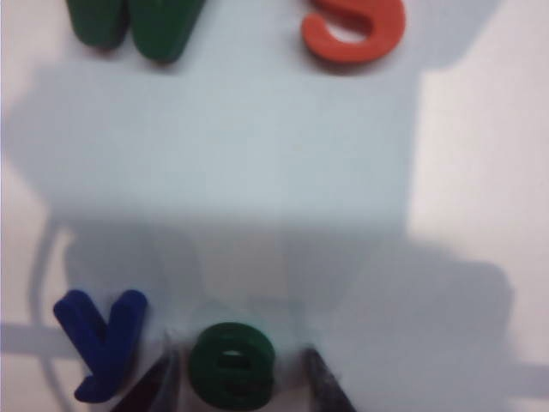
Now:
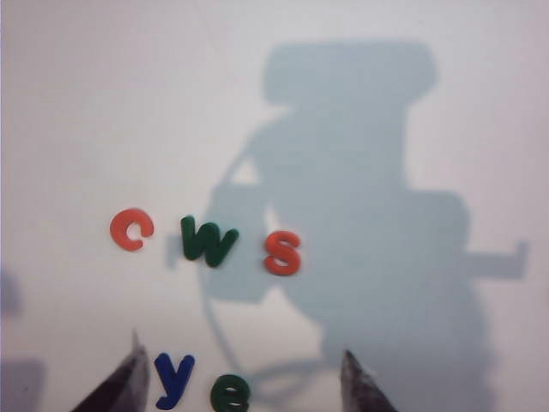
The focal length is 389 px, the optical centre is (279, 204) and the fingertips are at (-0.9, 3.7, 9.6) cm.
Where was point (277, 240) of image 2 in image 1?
out of view
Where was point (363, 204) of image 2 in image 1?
out of view
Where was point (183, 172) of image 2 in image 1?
out of view
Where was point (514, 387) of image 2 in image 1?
out of view
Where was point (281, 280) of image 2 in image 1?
[341, 86]
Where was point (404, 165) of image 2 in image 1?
out of view
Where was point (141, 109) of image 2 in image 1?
out of view
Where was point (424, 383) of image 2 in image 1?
out of view
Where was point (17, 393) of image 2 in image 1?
out of view
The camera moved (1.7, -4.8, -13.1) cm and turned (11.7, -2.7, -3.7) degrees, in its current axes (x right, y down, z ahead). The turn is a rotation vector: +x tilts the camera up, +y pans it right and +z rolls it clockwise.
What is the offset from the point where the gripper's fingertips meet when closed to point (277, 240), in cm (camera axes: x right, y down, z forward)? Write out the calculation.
In image 1: out of view, so can't triangulate
Depth ≈ 21.1 cm
Right of the camera = (x - centre x) · depth / focal length = (277 - 279) · 21.1 / 389 = -0.1 cm
Down from the camera = (y - centre y) · depth / focal length = (240 - 204) · 21.1 / 389 = 2.0 cm
Offset = (right, down, depth) - fingertips = (-0.1, 2.0, 21.1) - (-0.9, 3.7, 9.6) = (0.8, -1.7, 11.5) cm
Between the fingers? no
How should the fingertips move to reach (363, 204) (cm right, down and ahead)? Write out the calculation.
In image 1: out of view, so can't triangulate
Depth ≈ 20.6 cm
Right of the camera = (x - centre x) · depth / focal length = (363 - 279) · 20.6 / 389 = 4.4 cm
Down from the camera = (y - centre y) · depth / focal length = (204 - 204) · 20.6 / 389 = 0.0 cm
Offset = (right, down, depth) - fingertips = (4.4, 0.0, 20.6) - (-0.9, 3.7, 9.6) = (5.3, -3.7, 11.0) cm
Between the fingers? no
